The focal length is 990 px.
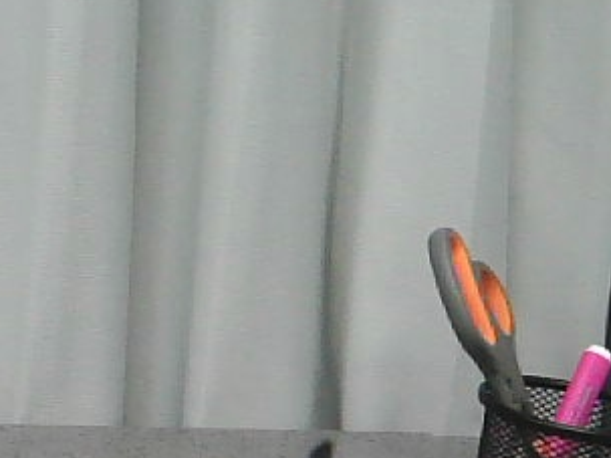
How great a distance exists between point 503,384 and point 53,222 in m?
0.282

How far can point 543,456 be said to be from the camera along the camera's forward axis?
0.448 metres

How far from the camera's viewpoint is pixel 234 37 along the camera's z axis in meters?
0.617

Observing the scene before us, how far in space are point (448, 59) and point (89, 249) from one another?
26.5 centimetres

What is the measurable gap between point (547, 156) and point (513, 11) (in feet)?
0.428

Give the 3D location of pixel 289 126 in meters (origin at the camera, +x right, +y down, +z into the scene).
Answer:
(-0.011, -0.067, 0.644)

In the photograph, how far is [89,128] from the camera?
58.9 centimetres

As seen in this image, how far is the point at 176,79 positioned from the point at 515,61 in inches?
9.95

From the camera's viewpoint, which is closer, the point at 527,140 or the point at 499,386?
the point at 499,386

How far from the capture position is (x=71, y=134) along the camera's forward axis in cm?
58.4

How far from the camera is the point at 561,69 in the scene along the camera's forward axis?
0.737 m

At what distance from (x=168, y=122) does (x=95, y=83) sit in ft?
0.233

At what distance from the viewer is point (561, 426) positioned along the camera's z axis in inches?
17.26

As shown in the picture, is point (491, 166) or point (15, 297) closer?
point (15, 297)

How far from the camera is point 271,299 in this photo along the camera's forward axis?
2.173ft

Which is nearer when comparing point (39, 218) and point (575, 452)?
point (575, 452)

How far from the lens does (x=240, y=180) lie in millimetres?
632

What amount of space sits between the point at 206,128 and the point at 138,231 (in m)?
0.081

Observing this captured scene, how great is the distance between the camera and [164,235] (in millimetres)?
657

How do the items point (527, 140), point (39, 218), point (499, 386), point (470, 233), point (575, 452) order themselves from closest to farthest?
point (575, 452)
point (499, 386)
point (39, 218)
point (470, 233)
point (527, 140)

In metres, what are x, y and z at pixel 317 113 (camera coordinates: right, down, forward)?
(0.008, -0.076, 0.661)

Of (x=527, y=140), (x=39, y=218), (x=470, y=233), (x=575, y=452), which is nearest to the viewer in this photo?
(x=575, y=452)

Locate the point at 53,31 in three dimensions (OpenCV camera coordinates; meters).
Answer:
(-0.146, -0.114, 0.577)
